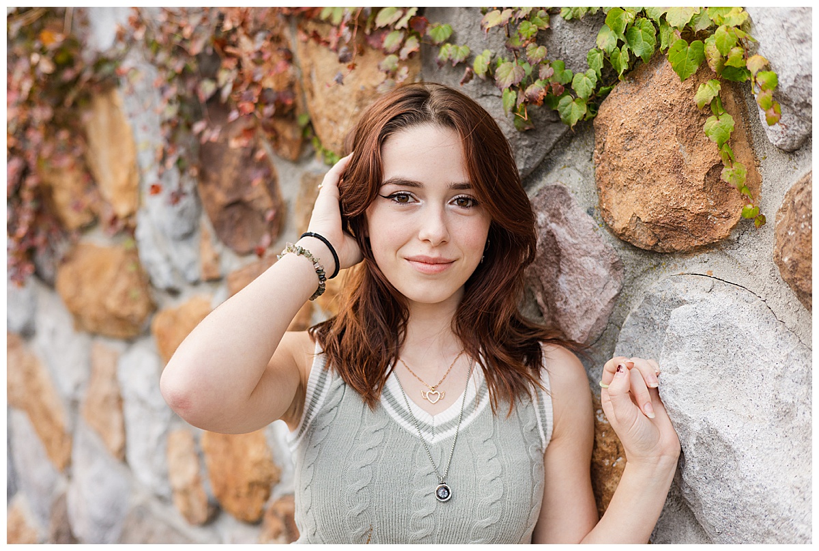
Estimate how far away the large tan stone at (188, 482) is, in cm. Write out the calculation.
Edge pixels: (172, 430), (201, 525)
True size ≈ 38.4 cm
Size in the image = √((201 - 172)² + (525 - 430)²) = 99 px
Focal length ≈ 590 px
Distance from the camera = focal length × true size / size in the image = 590 × 38.4 / 99 = 228.8 cm
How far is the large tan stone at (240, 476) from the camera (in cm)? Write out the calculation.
Edge pixels: (252, 432), (252, 523)
True size ≈ 32.4 cm
Size in the image = 523 - 432 = 91 px
Distance from the camera = focal length × true size / size in the image = 590 × 32.4 / 91 = 210.1 cm
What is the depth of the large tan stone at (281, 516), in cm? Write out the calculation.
Edge pixels: (284, 494), (284, 544)
True size ≈ 16.7 cm
Size in the image = 544 - 494 = 50 px
Distance from the camera = focal length × true size / size in the image = 590 × 16.7 / 50 = 197.1 cm
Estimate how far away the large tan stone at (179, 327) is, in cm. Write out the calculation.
Edge pixels: (209, 298), (160, 356)
True size ≈ 28.6 cm
Size in the image = √((209 - 160)² + (356 - 298)²) = 76 px
Distance from the camera = focal length × true size / size in the image = 590 × 28.6 / 76 = 222.0 cm
